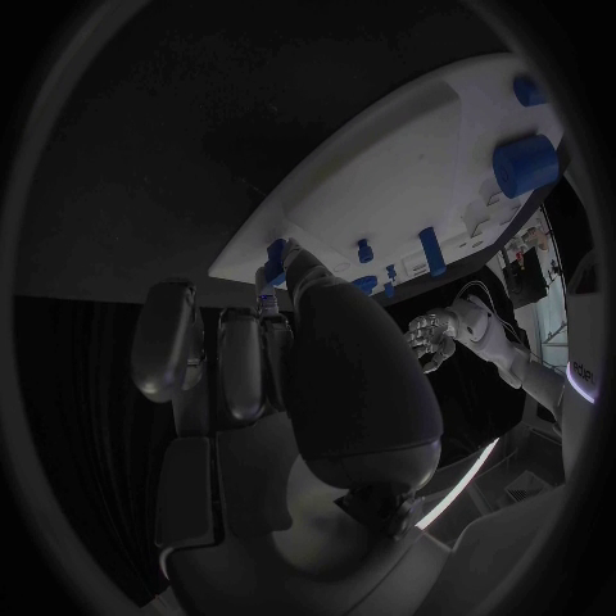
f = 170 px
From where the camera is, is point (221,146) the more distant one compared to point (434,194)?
No
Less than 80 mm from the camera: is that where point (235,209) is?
No
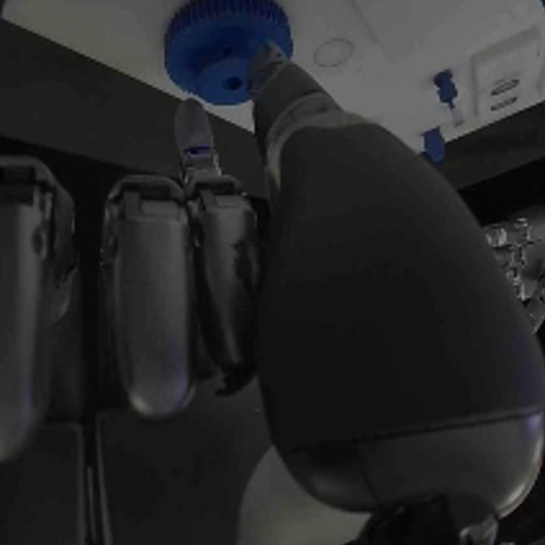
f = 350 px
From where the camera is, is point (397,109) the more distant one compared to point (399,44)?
Yes
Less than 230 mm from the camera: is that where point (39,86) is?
Yes
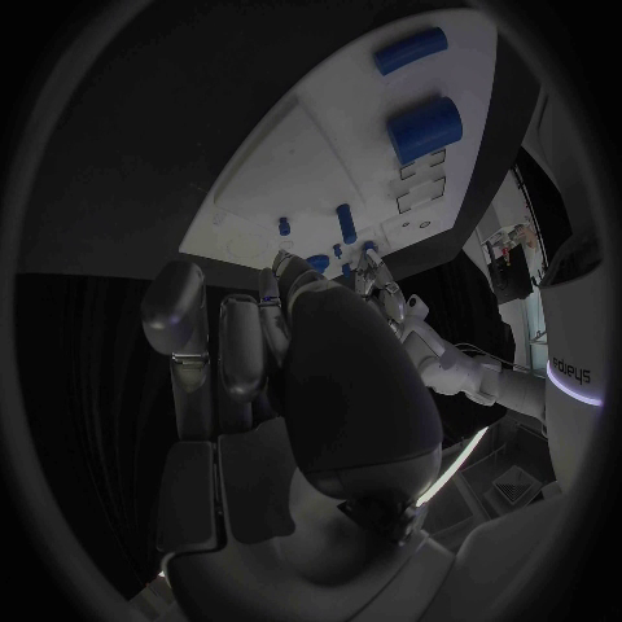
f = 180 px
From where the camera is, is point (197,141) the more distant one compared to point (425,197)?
No
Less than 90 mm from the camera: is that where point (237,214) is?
No
